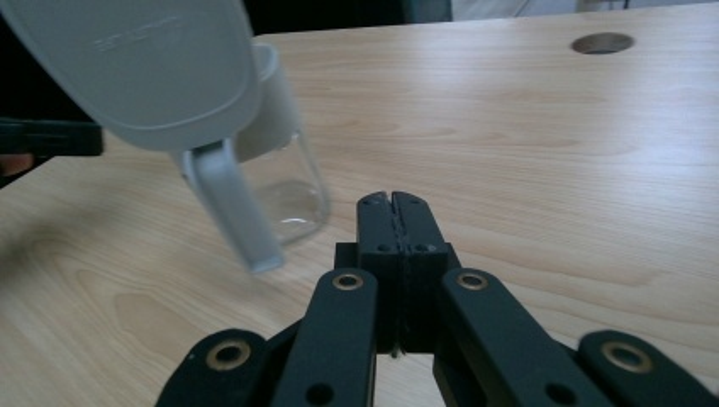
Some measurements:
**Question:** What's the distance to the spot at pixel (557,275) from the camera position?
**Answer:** Approx. 7.0 in.

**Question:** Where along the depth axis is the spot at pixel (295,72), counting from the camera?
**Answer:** Approx. 18.5 in.

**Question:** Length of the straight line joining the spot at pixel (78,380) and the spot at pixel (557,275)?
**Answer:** Approx. 10.1 in.

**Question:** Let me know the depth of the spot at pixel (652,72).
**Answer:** Approx. 11.1 in.

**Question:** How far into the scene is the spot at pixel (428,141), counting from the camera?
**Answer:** Approx. 11.2 in.

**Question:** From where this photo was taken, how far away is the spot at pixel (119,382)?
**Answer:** Approx. 7.6 in.

